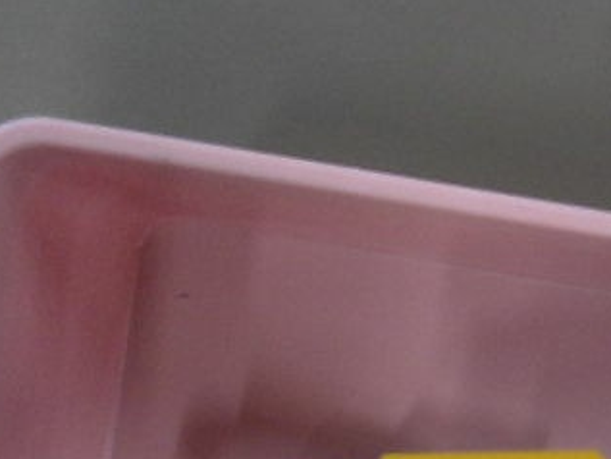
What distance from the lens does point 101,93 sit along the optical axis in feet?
0.81

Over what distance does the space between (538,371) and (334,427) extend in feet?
0.19

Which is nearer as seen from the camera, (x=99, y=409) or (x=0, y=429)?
(x=0, y=429)

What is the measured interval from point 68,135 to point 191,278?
0.10 meters

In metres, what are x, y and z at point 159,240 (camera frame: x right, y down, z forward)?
(-0.039, 0.003, 0.244)

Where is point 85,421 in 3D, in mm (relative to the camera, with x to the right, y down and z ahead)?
(-55, 49, 228)

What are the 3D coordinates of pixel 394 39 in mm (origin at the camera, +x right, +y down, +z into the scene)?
(24, -51, 247)

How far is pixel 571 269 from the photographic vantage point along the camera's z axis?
0.21m

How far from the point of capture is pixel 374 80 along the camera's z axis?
0.25 m

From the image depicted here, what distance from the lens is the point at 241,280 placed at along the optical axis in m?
0.24

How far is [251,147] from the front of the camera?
247 mm

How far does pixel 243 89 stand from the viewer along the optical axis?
248 mm

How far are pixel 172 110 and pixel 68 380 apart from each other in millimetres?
79

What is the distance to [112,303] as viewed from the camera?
23.5 centimetres

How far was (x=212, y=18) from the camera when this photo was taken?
248 millimetres

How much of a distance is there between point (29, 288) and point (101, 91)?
8.7 centimetres

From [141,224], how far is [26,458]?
0.07 metres

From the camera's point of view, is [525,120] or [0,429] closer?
[0,429]

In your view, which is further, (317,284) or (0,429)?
(317,284)

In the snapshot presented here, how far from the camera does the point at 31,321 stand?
0.588ft
